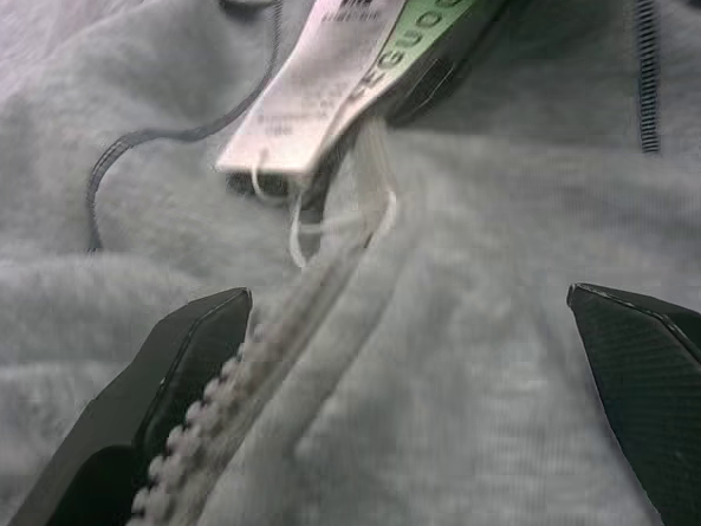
[request] The white-and-green tag seen at (x=345, y=78) and the point at (x=383, y=72): distance, in cm?
[reply] 1.1 cm
[request] Compute the depth of the white-and-green tag seen at (x=345, y=78) in camera coordinates.
A) 13.2 cm B) 8.4 cm
[reply] A) 13.2 cm
[request] Depth of the closed zipper seen at (x=241, y=385) from the viewer?
A) 14.9 cm B) 7.2 cm C) 1.7 cm D) 3.5 cm
[reply] B) 7.2 cm
